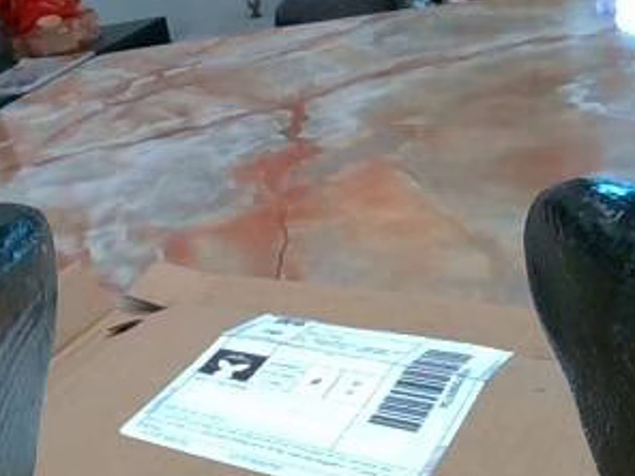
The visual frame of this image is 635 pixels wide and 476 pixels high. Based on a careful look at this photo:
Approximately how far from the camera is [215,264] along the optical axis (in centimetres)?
40.6

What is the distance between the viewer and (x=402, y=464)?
0.780 ft

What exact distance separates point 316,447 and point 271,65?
549mm

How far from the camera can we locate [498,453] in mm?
237

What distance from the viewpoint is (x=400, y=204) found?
436mm

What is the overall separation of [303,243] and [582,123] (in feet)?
0.591

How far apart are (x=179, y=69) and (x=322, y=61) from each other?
15.7cm

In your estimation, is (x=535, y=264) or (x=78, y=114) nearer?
(x=535, y=264)

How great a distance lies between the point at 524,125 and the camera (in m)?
0.506

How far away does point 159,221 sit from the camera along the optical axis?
47.2cm

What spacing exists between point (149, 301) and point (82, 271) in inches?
2.95

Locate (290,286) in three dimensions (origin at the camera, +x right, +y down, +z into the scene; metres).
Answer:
(-0.012, 0.020, 0.360)

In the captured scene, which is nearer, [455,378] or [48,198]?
[455,378]

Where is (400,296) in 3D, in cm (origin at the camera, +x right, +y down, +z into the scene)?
(3.1, 2.3, 34.2)

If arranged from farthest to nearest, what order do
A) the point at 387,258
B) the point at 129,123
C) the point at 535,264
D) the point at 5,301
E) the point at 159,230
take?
the point at 129,123, the point at 159,230, the point at 387,258, the point at 535,264, the point at 5,301

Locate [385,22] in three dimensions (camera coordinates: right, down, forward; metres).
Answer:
(0.059, -0.197, 0.830)

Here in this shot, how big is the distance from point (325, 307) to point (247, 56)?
1.699ft

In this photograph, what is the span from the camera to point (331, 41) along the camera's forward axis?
79.9 centimetres

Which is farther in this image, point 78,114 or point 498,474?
point 78,114

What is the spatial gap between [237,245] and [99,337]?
9.4 centimetres

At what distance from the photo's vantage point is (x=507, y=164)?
18.01 inches

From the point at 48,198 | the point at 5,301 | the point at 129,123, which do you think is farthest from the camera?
the point at 129,123

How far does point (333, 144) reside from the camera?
0.536m
